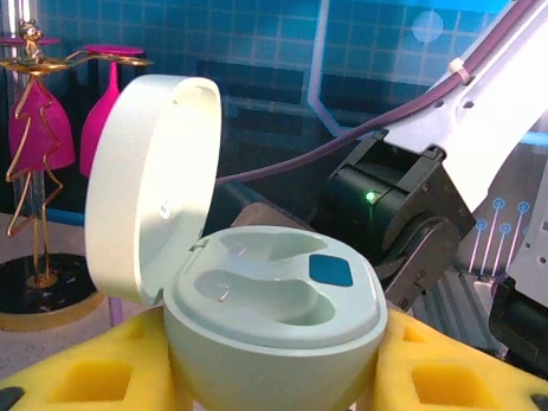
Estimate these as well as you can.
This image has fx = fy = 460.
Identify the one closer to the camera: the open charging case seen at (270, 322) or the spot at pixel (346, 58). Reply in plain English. It's the open charging case seen at (270, 322).
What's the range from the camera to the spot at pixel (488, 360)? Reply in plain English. The camera is 70 millimetres from the spot at pixel (488, 360).
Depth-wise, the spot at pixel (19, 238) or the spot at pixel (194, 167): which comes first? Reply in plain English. The spot at pixel (194, 167), it seems.
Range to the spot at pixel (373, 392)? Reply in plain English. 71 millimetres or so.
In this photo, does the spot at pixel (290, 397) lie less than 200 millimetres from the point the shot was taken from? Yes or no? Yes
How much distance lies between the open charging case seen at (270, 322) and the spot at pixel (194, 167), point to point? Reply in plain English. 51 millimetres or so.
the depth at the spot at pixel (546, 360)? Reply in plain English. The camera is 399 millimetres from the spot at pixel (546, 360).
